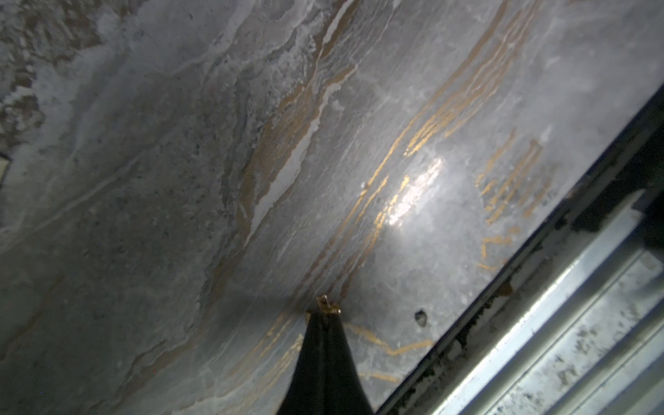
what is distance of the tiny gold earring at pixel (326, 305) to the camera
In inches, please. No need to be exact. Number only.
4
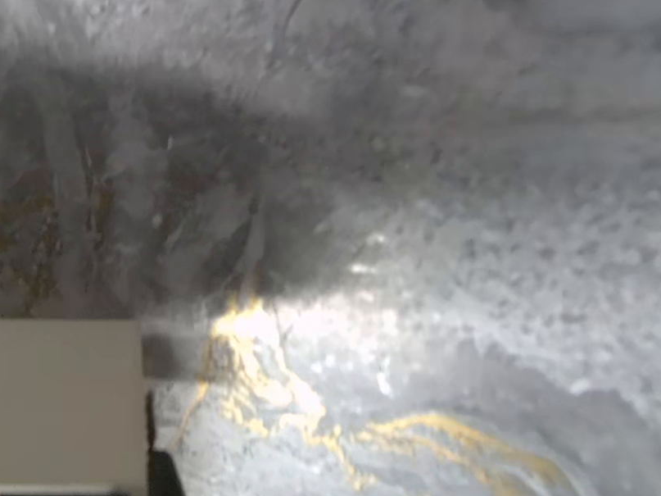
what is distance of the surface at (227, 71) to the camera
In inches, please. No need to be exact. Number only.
4
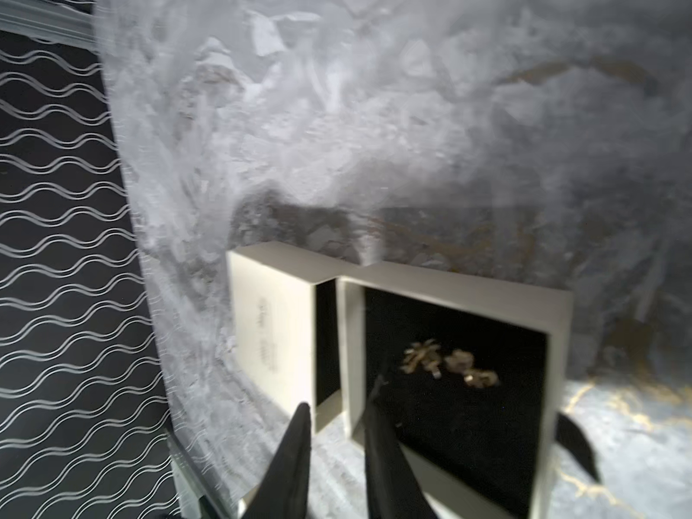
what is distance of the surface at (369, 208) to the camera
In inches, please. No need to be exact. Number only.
6
